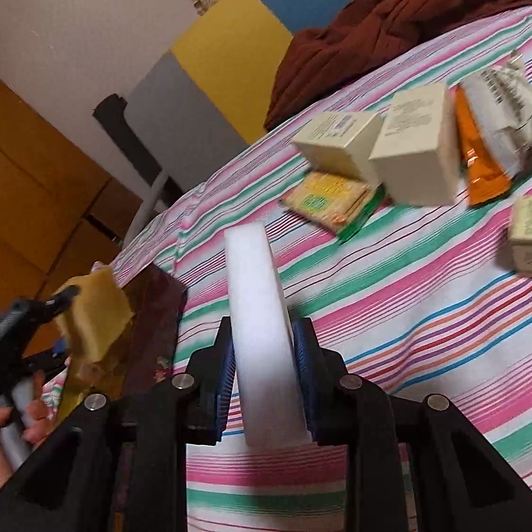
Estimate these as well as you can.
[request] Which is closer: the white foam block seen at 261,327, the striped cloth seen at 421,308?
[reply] the white foam block
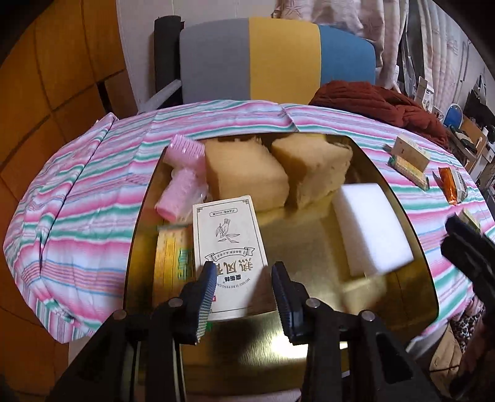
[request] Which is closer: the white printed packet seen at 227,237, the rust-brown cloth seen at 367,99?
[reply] the white printed packet
